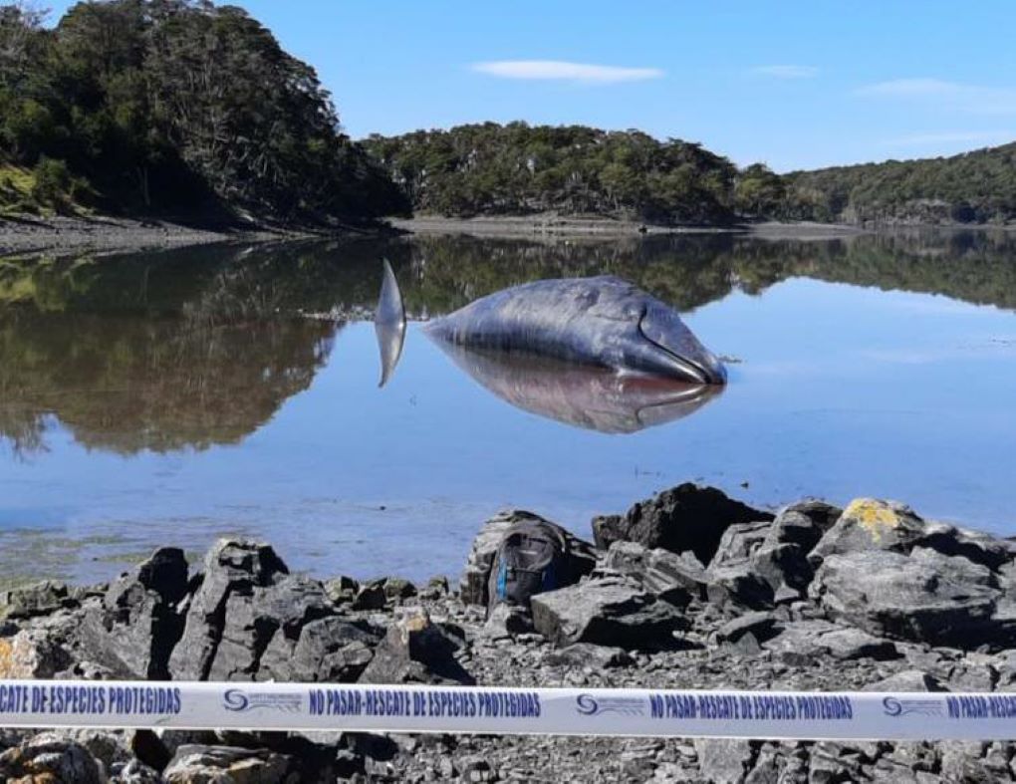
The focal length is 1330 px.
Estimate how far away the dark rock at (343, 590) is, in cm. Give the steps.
Opposite edges: (323, 586), (359, 586)
Actual size ≈ 24.2 cm
Size in pixels = 359 - 323 = 36 px
Depth = focal length * actual size / size in pixels = 1330 * 24.2 / 36 = 894.1 cm
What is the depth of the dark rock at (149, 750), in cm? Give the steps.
Opposite edges: (132, 736), (169, 763)
Actual size ≈ 19.4 cm
Size in pixels = sqrt((169 - 132)^2 + (763 - 736)^2) = 46 px
Depth = focal length * actual size / size in pixels = 1330 * 19.4 / 46 = 560.9 cm
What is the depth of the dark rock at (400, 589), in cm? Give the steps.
Opposite edges: (383, 586), (417, 592)
Actual size ≈ 23.1 cm
Size in pixels = sqrt((417 - 383)^2 + (592 - 586)^2) = 35 px
Depth = focal length * actual size / size in pixels = 1330 * 23.1 / 35 = 877.8 cm
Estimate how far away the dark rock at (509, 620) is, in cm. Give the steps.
Opposite edges: (484, 625), (533, 625)
Actual size ≈ 28.8 cm
Size in pixels = 533 - 484 = 49 px
Depth = focal length * actual size / size in pixels = 1330 * 28.8 / 49 = 781.7 cm
